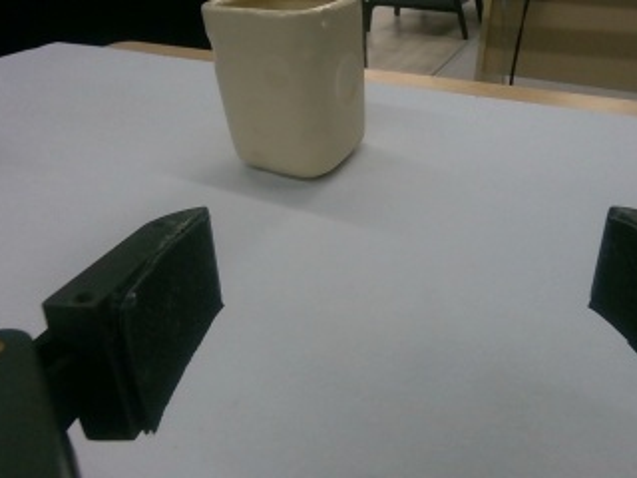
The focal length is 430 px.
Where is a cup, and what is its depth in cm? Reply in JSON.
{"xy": [287, 86], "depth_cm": 26.0}
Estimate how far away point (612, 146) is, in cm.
34.1
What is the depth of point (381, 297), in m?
0.218
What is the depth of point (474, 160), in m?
0.327
